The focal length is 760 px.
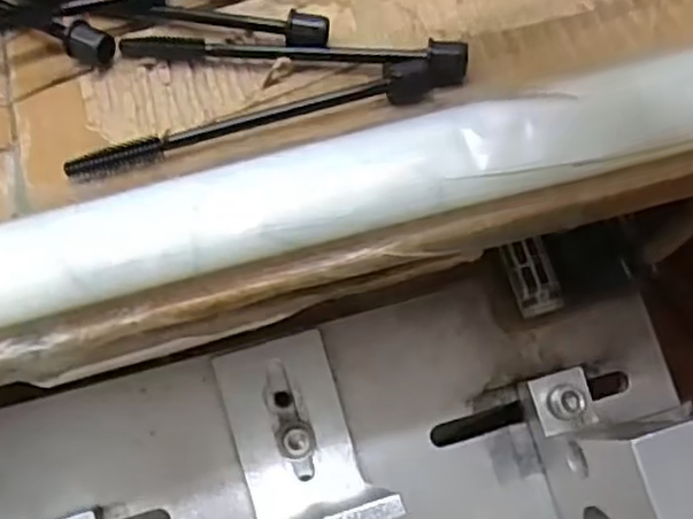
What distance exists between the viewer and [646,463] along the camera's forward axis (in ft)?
0.671

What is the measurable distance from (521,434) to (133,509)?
0.439 ft

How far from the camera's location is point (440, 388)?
269 millimetres

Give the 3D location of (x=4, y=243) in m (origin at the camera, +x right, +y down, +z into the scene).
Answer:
(-0.080, -0.004, 0.175)

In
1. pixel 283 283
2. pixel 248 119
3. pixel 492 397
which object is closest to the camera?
pixel 283 283

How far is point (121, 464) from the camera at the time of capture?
0.247 metres

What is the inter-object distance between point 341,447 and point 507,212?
4.03 inches

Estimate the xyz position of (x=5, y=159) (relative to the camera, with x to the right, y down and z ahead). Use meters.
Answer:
(-0.094, -0.028, 0.206)

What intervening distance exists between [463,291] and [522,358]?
3.2 centimetres

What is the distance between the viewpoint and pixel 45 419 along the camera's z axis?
0.248 meters

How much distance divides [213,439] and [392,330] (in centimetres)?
7.2

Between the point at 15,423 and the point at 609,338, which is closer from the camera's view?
the point at 15,423

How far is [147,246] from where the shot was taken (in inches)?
6.98

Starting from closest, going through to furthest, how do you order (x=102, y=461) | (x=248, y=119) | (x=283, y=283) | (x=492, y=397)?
(x=283, y=283)
(x=248, y=119)
(x=102, y=461)
(x=492, y=397)

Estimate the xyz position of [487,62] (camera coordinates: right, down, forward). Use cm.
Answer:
(4.0, -5.7, 22.0)

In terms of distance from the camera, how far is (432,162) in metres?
0.189

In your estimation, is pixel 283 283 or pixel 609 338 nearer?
pixel 283 283

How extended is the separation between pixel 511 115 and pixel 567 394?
10.9cm

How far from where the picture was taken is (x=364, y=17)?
23.0cm

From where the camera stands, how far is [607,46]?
22.3 cm

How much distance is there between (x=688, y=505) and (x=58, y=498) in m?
0.187

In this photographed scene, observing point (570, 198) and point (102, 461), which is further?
point (102, 461)

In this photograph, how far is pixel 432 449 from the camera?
0.868 feet
